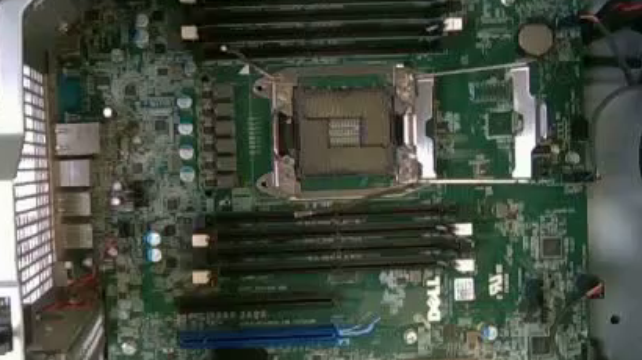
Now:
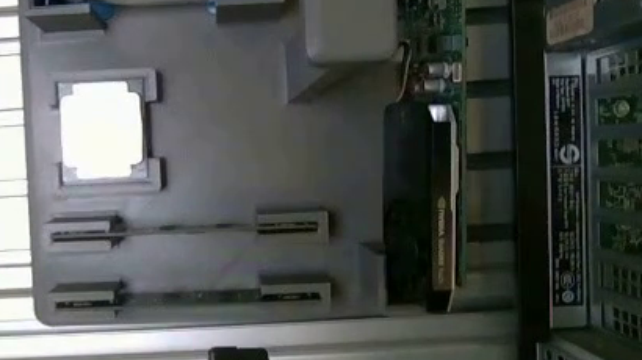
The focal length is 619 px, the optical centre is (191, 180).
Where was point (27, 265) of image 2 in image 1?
out of view
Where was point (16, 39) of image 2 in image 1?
out of view
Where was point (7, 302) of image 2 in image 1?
out of view
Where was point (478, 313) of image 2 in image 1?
out of view
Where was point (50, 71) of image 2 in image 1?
out of view
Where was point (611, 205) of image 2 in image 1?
out of view
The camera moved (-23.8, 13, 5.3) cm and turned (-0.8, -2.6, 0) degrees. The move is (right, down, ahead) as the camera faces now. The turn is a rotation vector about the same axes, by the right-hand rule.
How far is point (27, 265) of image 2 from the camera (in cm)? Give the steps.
Match in image 1: out of view, so can't triangulate
Estimated depth ≈ 34.9 cm
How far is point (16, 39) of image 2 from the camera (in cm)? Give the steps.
Match in image 1: out of view, so can't triangulate
Estimated depth ≈ 34.4 cm
